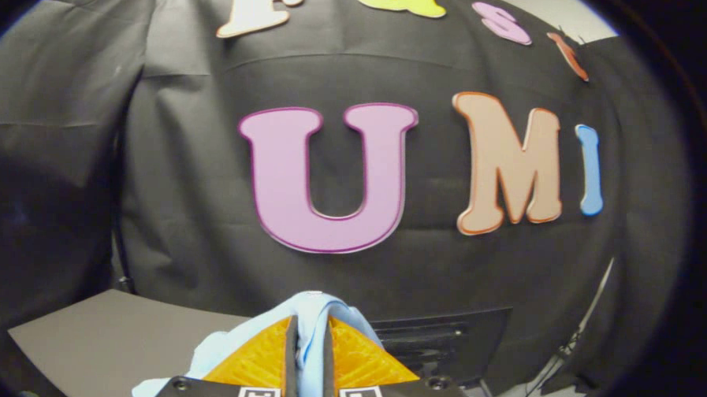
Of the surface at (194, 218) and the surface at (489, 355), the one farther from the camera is the surface at (194, 218).
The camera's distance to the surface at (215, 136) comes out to 0.424 meters.
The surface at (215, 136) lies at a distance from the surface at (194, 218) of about 0.186 meters.
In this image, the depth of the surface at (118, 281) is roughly 0.362 meters.
